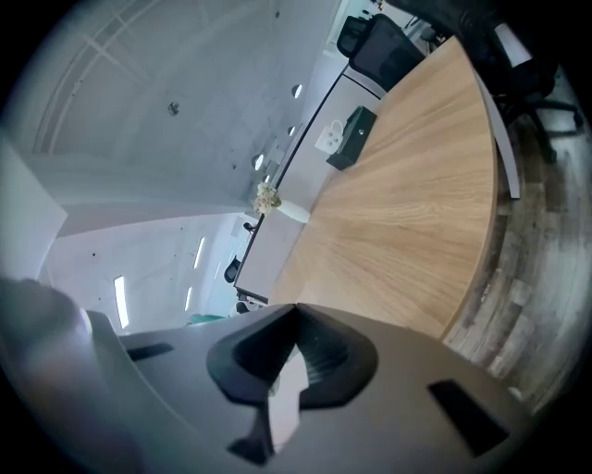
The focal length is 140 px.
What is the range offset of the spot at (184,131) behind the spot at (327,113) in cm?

122 centimetres.

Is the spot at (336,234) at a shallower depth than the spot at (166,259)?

yep

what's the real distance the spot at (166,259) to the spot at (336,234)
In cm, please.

approx 500 centimetres

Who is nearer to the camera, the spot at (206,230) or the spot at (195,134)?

It's the spot at (195,134).

